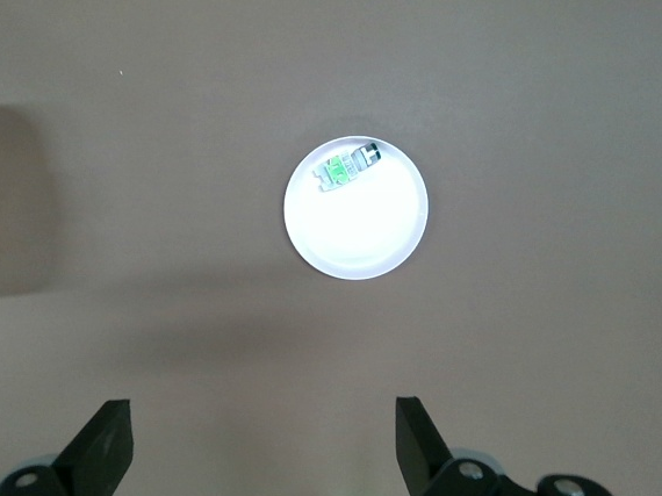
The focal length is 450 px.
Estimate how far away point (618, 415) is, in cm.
61.4
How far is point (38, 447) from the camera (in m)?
0.656
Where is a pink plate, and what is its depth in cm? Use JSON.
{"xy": [357, 210], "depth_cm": 59.2}
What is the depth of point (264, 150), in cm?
58.9
